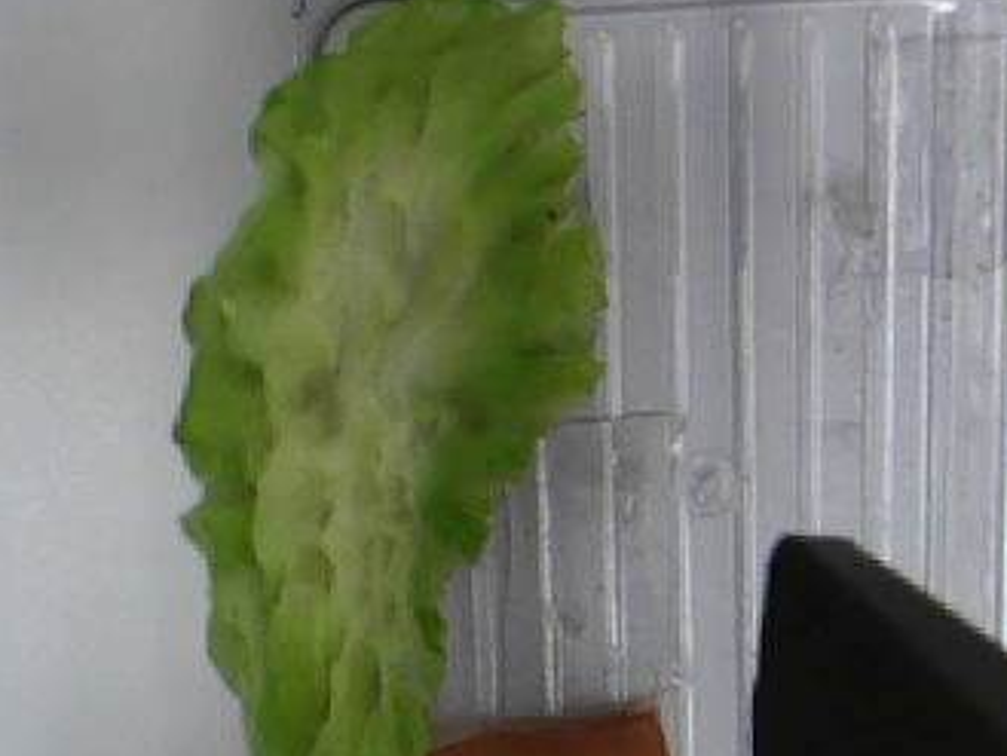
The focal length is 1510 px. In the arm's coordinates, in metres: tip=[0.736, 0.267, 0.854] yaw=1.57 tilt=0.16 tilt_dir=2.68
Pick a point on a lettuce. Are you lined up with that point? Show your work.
Lettuce: at (393, 316)
Where the gripper would land: (274, 475)
Offset right in the image ≈ 0.018 m
Offset up in the image ≈ 0.006 m
Image right, in the arm's axes = (cos(yaw), sin(yaw)) = (cos(1.57), sin(1.57)) = (0.001, 1.000)
Image up, in the arm's axes = (-sin(yaw), cos(yaw)) = (-1.000, 0.001)
Move = offset right * image right + offset up * image up = 0.018 * (0.001, 1.000) + 0.006 * (-1.000, 0.001) = (-0.006, 0.018) m
Goal = tip + move = (0.736, 0.267) + (-0.006, 0.018) = (0.730, 0.285) m
Distance to move = sqrt((-0.006)^2 + 0.018^2) = 0.019 m
Lined up (within 0.02 m)? 0.019 < 0.02, so yes
